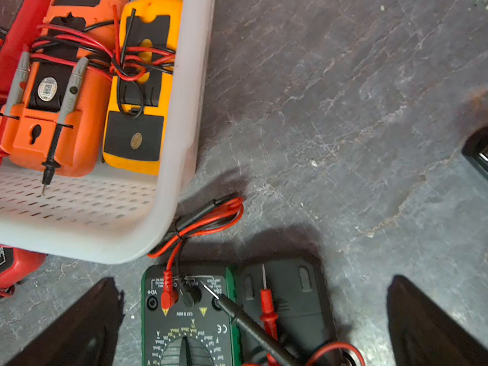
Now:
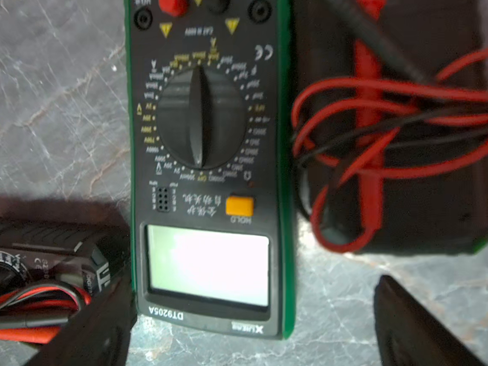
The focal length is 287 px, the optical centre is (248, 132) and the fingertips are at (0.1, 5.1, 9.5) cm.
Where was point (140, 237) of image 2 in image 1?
out of view
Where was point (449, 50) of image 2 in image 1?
[315, 338]
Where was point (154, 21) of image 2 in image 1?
[159, 305]
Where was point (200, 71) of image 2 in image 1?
[185, 340]
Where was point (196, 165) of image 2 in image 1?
out of view
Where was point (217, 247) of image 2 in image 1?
out of view
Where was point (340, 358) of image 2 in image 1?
out of view
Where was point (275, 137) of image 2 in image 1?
out of view
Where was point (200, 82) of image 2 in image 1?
[185, 348]
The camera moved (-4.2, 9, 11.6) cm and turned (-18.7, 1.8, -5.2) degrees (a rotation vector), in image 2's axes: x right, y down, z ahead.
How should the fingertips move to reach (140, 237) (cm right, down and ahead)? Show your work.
Same point in image 1: out of view, so can't triangulate
Depth by eye ≈ 14.9 cm
Right of the camera ≈ -5.6 cm
Down from the camera ≈ 5.1 cm
Offset = (right, down, depth) − fingertips = (-5.6, 5.1, 14.9) − (0.1, 5.1, 9.5) = (-5.7, 0.0, 5.4) cm
Would the fingertips close on that exact spot? no
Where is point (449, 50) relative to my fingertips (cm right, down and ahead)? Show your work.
Same point in image 1: (315, 338)
Lens distortion: small, but non-square pixels can throw off triangulation
Depth by eye ≈ 10.0 cm
Right of the camera ≈ 7.0 cm
Down from the camera ≈ -2.6 cm
Offset = (right, down, depth) − fingertips = (7.0, -2.6, 10.0) − (0.1, 5.1, 9.5) = (6.9, -7.7, 0.5) cm
Would the fingertips close on that exact spot? no
